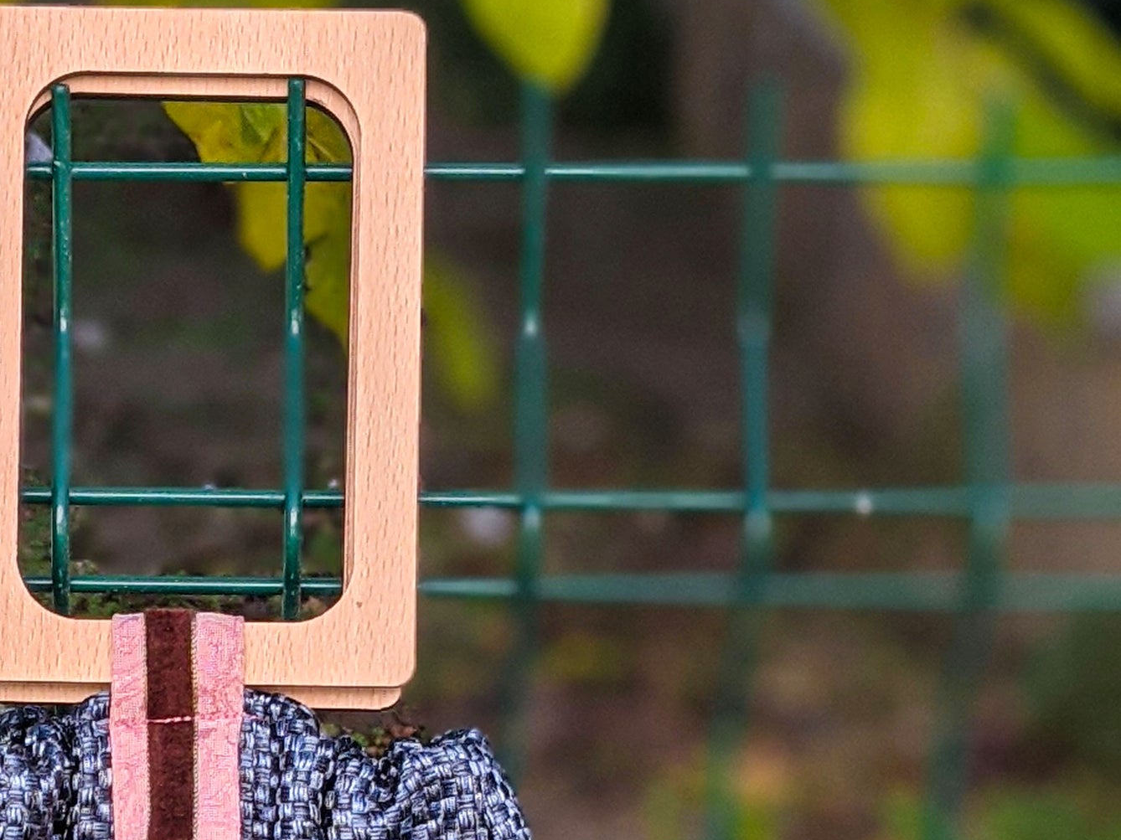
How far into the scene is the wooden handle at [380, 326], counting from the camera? approx. 88.7 cm
